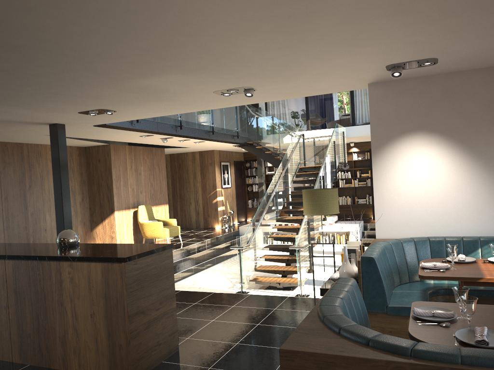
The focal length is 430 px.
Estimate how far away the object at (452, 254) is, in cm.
420.4
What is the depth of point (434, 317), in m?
2.692
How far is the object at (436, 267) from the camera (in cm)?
406.8
